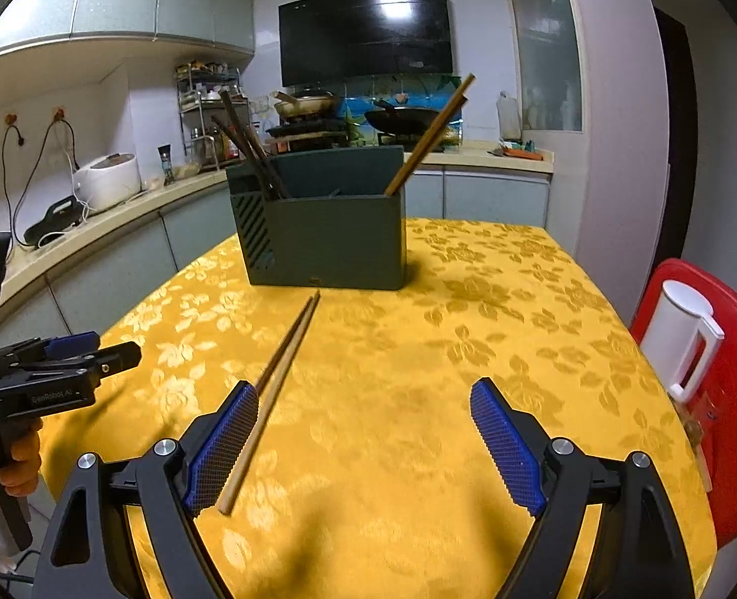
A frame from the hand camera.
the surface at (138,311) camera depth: 36.1 cm
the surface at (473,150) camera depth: 126.7 cm
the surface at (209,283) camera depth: 42.3 cm
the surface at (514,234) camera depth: 52.9 cm
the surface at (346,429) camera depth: 20.2 cm
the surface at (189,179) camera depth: 108.1 cm
